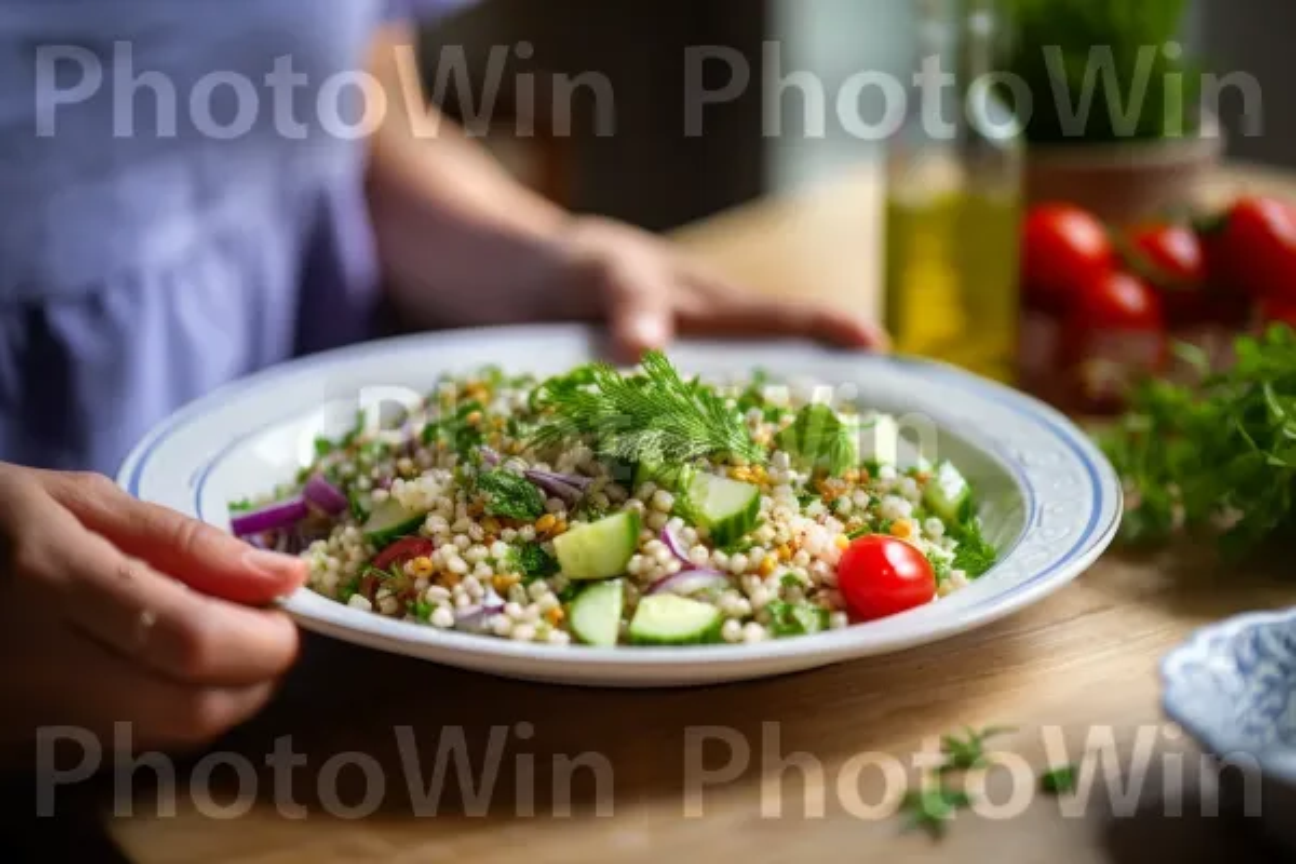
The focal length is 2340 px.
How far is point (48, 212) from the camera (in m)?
0.822
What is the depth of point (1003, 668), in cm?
64.2
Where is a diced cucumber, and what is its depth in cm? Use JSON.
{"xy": [675, 621], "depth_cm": 60.6}
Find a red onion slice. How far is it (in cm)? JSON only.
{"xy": [690, 582], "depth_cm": 61.7}
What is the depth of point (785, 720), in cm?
61.9
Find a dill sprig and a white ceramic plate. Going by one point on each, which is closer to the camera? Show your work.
Dill sprig: at (644, 415), depth ≈ 65.8 cm
White ceramic plate: at (975, 430), depth ≈ 73.1 cm
Comparison: 65.8 < 73.1
Closer to the camera: dill sprig
